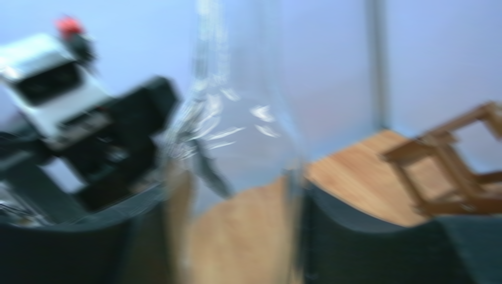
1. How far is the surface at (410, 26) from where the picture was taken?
Close to 24.0 inches.
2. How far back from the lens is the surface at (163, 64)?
Around 24.0 inches.
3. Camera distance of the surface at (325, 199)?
Looks like 3.7 inches.
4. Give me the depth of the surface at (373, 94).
It's about 31.4 inches away.
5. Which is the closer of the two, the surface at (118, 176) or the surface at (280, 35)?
That's the surface at (118, 176).
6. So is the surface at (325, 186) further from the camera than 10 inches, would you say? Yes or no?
yes
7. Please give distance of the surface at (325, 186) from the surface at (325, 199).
My estimate is 24.3 inches.
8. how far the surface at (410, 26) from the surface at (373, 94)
The distance is about 9.0 inches.
